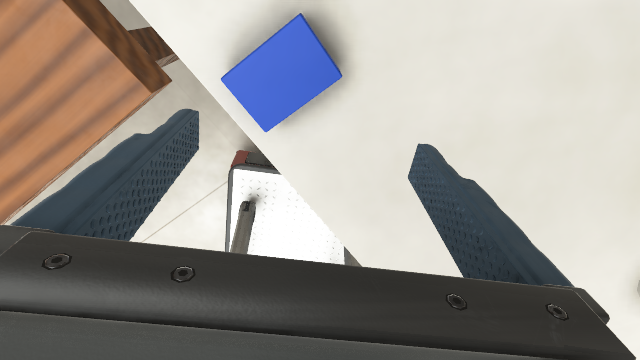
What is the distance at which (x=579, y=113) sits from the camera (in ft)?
1.327

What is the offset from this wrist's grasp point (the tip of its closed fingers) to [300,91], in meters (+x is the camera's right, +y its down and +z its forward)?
(-0.013, -0.069, 0.139)

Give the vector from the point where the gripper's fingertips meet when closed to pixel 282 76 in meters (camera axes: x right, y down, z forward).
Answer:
(-0.030, -0.081, 0.132)

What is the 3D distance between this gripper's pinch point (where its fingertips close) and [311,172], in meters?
0.221

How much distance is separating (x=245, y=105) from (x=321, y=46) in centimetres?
9.6

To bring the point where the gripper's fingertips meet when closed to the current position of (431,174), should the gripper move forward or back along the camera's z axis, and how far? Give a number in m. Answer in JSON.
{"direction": "back", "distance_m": 0.026}

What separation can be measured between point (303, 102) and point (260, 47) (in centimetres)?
6.6

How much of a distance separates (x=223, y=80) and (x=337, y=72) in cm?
11.2

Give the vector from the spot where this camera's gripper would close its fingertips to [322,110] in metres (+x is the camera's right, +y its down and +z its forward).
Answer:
(0.009, -0.059, 0.185)

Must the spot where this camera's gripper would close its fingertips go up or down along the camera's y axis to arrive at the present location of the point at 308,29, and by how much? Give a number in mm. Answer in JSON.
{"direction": "up", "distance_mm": 119}

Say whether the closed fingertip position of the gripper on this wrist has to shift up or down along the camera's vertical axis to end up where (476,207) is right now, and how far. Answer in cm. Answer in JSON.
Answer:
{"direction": "down", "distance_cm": 3.2}

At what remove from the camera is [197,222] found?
150.4cm

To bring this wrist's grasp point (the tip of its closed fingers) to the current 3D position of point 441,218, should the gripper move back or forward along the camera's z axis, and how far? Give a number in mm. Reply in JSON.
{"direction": "back", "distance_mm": 44}

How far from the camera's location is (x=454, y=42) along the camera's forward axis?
0.363 m

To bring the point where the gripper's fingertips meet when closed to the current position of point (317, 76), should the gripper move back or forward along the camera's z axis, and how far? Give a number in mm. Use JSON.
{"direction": "forward", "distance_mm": 133}

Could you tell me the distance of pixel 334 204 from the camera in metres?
0.451

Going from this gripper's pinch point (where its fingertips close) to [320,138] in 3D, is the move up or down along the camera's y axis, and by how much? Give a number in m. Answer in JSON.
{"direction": "up", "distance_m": 0.029}

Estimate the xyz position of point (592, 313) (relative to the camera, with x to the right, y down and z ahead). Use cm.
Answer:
(6.3, 3.1, 8.0)

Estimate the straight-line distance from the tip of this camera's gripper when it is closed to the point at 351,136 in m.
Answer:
0.208

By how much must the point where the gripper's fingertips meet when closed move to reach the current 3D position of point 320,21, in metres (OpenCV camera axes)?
(0.007, -0.140, 0.142)
